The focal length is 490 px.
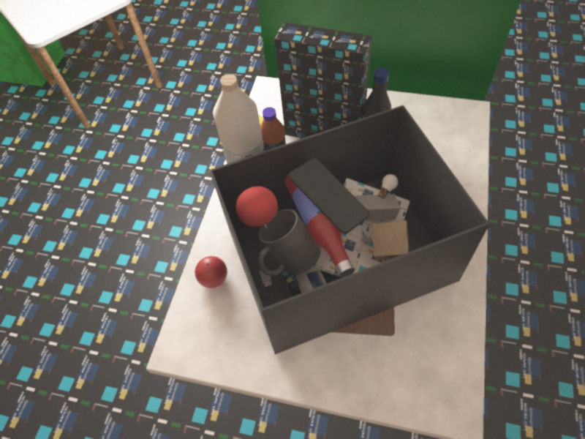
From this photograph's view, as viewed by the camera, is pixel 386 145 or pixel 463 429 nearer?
pixel 463 429

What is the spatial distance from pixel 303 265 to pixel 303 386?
0.22 metres

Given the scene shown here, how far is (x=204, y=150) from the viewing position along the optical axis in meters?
2.07

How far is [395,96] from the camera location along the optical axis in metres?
1.28

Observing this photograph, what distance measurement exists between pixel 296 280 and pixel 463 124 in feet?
1.97

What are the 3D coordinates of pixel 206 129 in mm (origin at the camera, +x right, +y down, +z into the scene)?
(-377, -396, 2134)

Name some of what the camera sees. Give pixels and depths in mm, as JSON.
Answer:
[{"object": "box", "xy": [321, 77], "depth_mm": 1031}, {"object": "phone", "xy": [329, 195], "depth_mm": 899}, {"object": "block", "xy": [380, 206], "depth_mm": 949}]

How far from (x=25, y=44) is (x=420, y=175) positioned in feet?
6.50

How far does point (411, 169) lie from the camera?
1.01 meters

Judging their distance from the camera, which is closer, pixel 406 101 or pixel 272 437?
pixel 406 101

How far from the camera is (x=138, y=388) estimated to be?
1.55m

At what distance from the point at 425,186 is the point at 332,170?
195mm

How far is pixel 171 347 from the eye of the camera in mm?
951

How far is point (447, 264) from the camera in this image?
2.892ft

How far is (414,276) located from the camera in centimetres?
86.7

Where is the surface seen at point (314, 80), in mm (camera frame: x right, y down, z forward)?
(46, -297, 1044)

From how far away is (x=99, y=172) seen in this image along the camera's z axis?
2.04 m
